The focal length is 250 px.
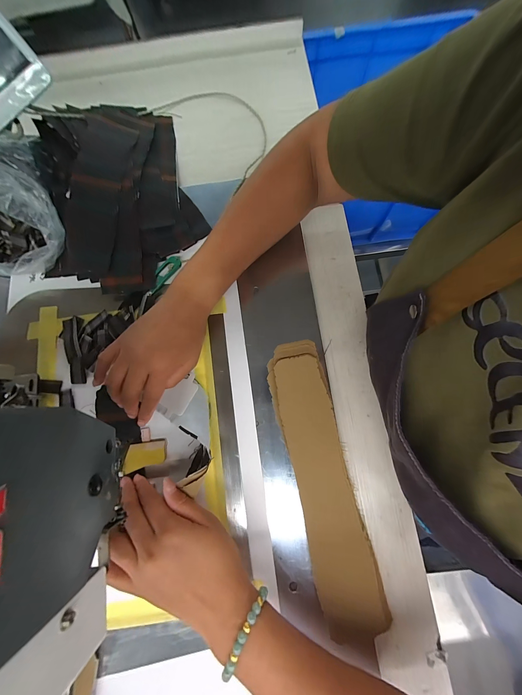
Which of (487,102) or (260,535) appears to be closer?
(487,102)

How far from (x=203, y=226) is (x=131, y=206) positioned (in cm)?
9.6

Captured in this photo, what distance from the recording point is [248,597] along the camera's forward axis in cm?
21.9

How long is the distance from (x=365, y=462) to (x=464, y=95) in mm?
333

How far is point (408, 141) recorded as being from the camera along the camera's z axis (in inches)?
7.77

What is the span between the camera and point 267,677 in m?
0.193

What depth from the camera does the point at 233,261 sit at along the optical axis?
0.282m

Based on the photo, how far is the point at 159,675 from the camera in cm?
27.6

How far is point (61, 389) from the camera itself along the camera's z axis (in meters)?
0.321

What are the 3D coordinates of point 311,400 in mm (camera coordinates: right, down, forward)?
(61, 63, 299)

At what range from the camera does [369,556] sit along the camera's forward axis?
0.263 meters

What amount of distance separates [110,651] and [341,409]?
369mm

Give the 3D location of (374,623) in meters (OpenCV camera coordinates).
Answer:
(0.115, 0.280, 0.252)

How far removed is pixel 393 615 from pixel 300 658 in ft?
0.413

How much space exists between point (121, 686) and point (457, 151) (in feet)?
1.894

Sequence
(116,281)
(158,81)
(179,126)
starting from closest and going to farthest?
(116,281), (179,126), (158,81)

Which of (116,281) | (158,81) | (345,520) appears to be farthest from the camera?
(158,81)

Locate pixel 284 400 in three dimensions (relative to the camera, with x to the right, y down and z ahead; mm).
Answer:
(28, 63, 300)

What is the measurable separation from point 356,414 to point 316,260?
0.218 m

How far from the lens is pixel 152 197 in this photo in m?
0.354

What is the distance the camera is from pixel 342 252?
0.356m

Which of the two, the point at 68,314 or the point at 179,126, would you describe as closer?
the point at 68,314

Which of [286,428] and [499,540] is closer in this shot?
[499,540]
